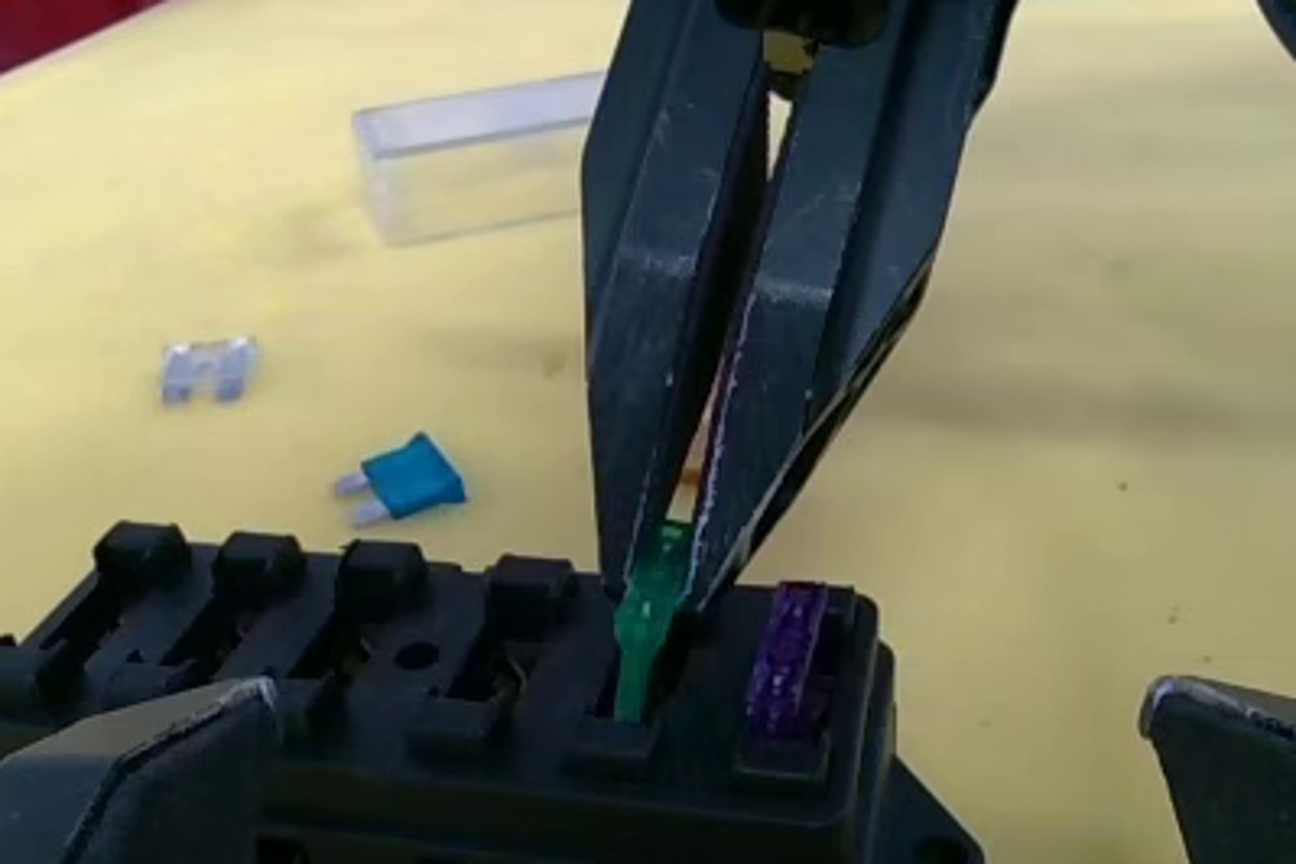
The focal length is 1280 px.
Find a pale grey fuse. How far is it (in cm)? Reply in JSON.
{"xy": [209, 365], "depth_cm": 25.9}
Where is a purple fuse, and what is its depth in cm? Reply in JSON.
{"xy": [784, 660], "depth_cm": 11.8}
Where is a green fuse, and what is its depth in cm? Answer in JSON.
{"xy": [651, 612], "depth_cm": 12.2}
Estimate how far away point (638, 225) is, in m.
0.12
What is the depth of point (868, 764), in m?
0.12
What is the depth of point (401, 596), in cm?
14.0
